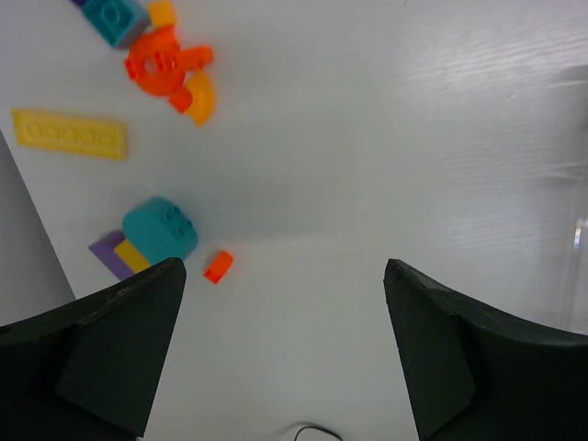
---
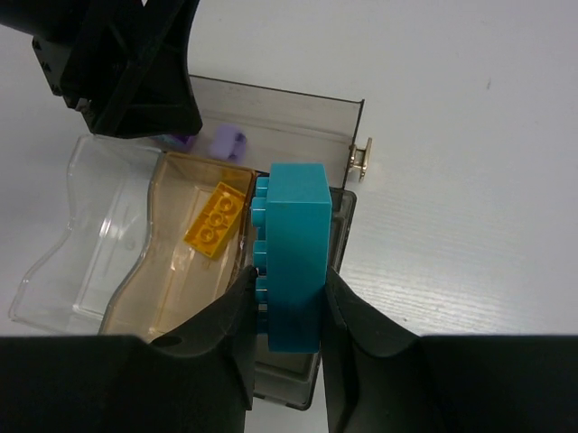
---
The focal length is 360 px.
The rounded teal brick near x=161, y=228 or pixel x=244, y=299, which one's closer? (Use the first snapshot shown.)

The rounded teal brick near x=161, y=228.

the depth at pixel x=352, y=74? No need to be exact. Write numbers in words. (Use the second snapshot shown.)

Thirty-seven centimetres.

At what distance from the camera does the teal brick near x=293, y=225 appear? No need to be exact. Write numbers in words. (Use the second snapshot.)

Eleven centimetres.

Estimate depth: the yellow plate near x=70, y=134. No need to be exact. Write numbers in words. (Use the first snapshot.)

Thirty-one centimetres.

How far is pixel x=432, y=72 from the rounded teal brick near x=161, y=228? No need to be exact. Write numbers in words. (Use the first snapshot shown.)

Twenty-four centimetres.

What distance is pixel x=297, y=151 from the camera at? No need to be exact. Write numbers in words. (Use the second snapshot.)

Thirty-five centimetres.

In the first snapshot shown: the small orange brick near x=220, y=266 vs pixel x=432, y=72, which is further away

The small orange brick near x=220, y=266.

